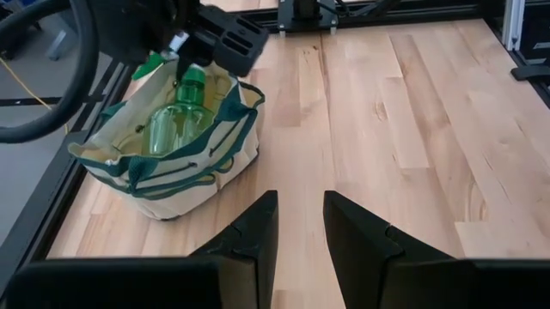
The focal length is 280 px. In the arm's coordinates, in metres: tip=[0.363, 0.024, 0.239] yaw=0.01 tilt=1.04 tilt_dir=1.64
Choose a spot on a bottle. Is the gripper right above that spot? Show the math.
Bottle: pixel (178, 116)
Spot straight below the gripper: below the picture
Error right in the picture ≈ -0.128 m
Error up in the picture ≈ 0.171 m
Picture right, in the arm's axes = (cos(yaw), sin(yaw)) = (cos(0.01), sin(0.01)) = (1.000, 0.010)
Picture up, in the arm's axes = (-sin(yaw), cos(yaw)) = (-0.010, 1.000)
Move = error right × picture right + error up × picture up = -0.128 × (1.000, 0.010) + 0.171 × (-0.010, 1.000) = (-0.130, 0.170) m
Target = tip + move = (0.363, 0.024) + (-0.130, 0.170) = (0.233, 0.194) m
Distance to move = √((-0.130)² + 0.170²) = 0.214 m
Lined up (within 0.02 m)? 0.214 ≥ 0.02, so no
